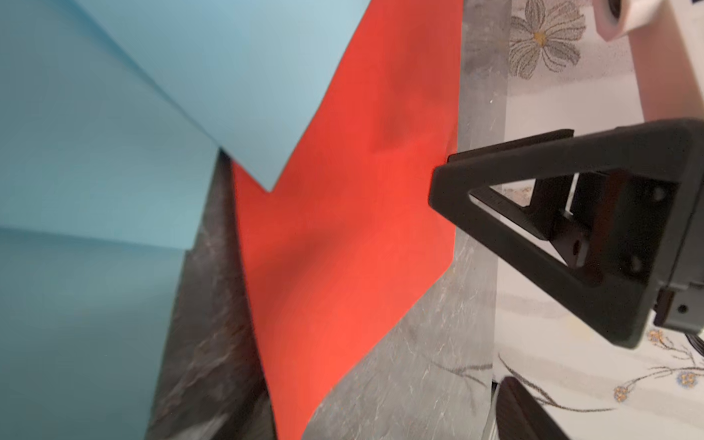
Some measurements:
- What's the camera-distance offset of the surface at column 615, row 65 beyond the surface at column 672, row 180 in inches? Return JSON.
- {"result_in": 11.9}
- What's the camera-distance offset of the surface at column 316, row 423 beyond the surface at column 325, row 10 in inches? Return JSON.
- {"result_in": 0.9}
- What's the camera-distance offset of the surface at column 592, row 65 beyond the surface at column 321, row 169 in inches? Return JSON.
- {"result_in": 11.6}
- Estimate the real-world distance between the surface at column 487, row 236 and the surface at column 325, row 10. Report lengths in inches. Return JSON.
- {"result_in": 3.4}
